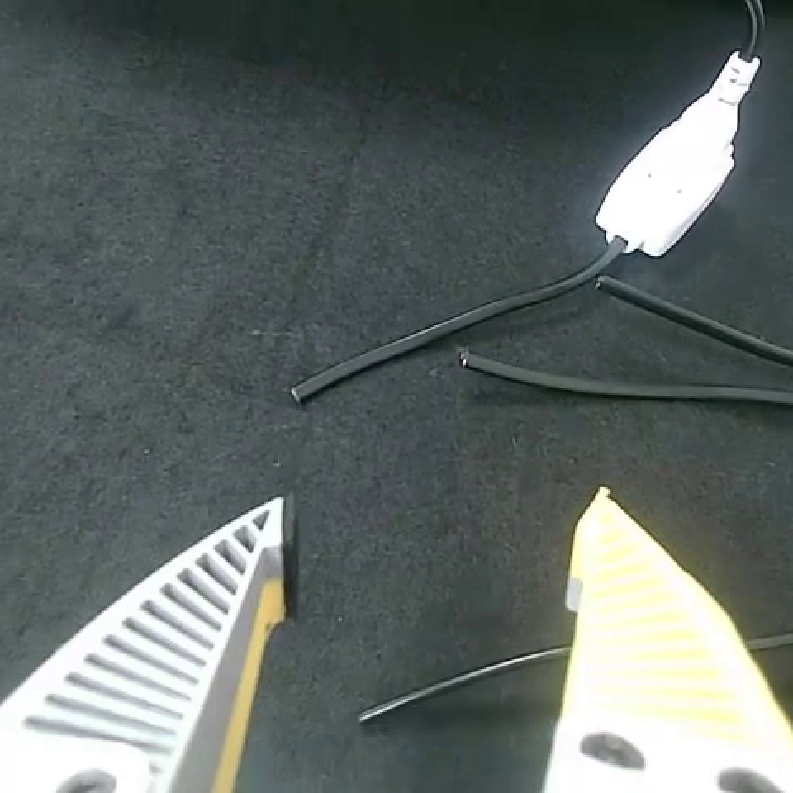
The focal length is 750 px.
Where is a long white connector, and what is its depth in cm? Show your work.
Pixel: (679, 172)
Edges: (661, 131), (722, 184)
Apparent size = √((722 − 661)² + (184 − 131)²) = 81 px
Actual size ≈ 2.8 cm
Distance from the camera = focal length × actual size ÷ apparent size = 750 × 2.8 ÷ 81 = 25.9 cm
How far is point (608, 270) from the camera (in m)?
0.27
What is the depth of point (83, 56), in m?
0.31
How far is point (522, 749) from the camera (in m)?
0.18
